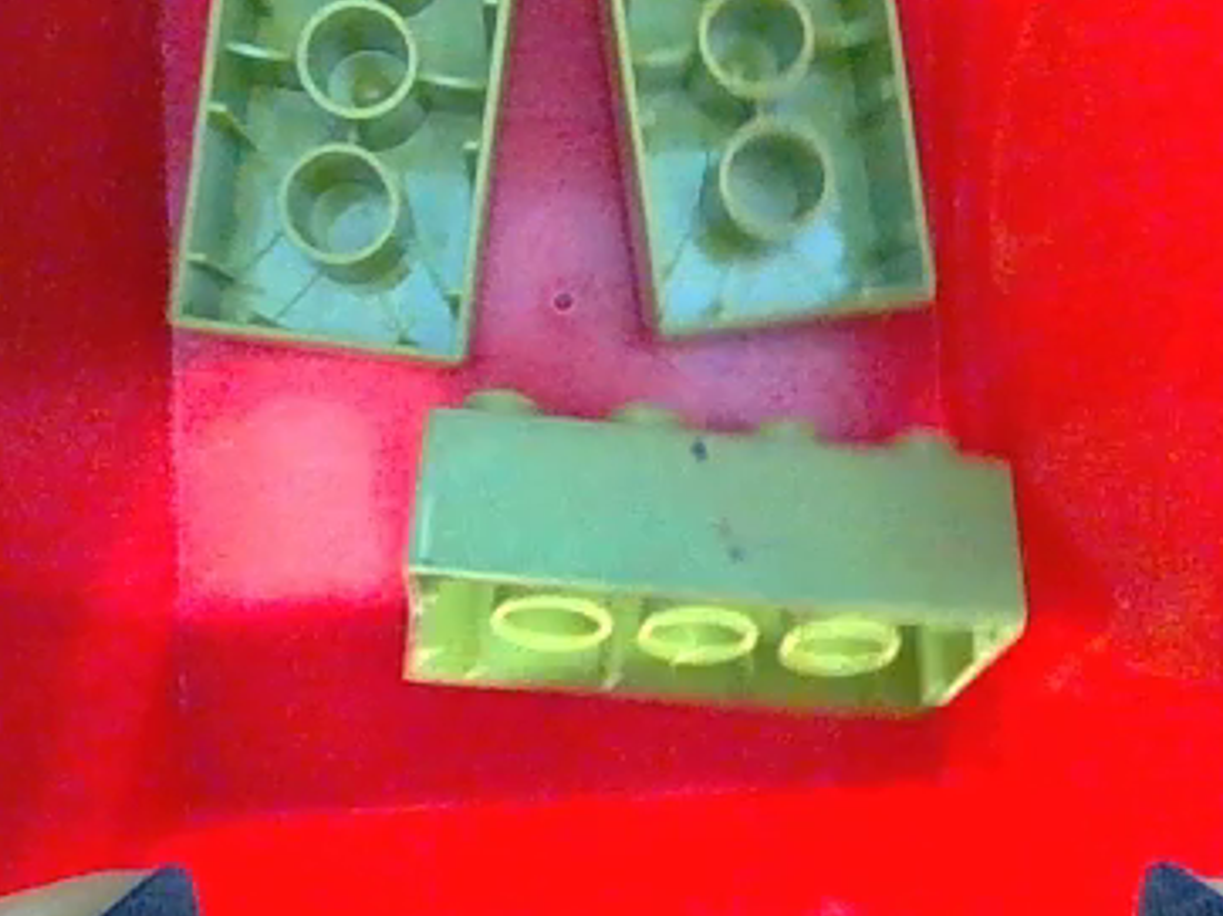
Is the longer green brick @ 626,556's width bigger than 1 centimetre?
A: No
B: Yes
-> B
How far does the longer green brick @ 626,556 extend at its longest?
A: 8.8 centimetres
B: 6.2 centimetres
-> B
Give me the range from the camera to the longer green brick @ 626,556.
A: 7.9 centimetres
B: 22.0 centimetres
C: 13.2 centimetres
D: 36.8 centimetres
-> C
